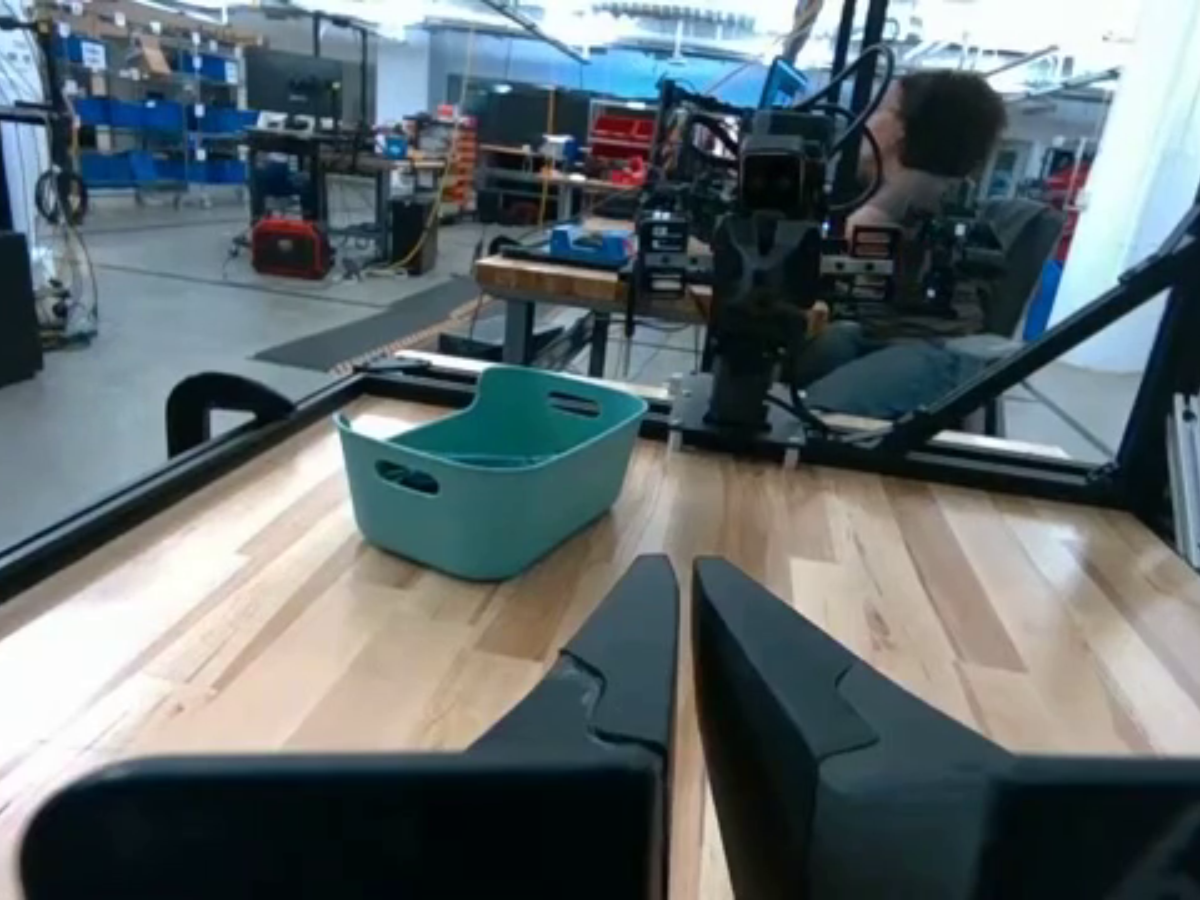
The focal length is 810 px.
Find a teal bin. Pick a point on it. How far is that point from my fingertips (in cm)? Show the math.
Where the fingertips would meet: at (703, 598), depth: about 11.0 cm
Teal bin: at (481, 486), depth: about 45.9 cm
Ahead = object depth - fingertip depth = 45.9 - 11.0 = 34.9 cm
Right of the fingertips: about -9.3 cm
Down from the fingertips: about -0.2 cm
Distance = sqrt(ahead^2 + right^2 + down^2) = sqrt(34.9^2 + (-9.3)^2 + (-0.2)^2) = 36.1 cm
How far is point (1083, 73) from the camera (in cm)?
396.9
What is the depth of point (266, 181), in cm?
491.6
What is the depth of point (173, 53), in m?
4.598
